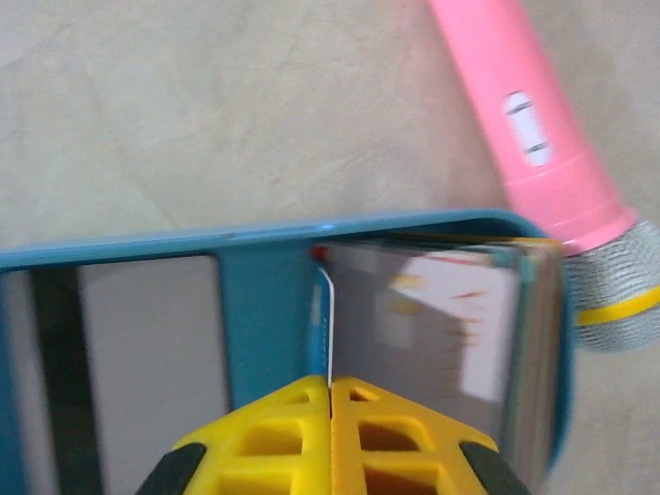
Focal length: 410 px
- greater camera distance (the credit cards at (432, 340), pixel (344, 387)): The credit cards at (432, 340)
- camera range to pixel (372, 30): 143 mm
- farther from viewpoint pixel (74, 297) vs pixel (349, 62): Pixel (349, 62)
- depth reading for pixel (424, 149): 155 mm
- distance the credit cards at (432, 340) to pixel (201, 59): 107 mm
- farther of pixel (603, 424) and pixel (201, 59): Pixel (603, 424)
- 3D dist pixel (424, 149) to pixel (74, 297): 127 mm
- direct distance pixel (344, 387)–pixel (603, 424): 199 mm
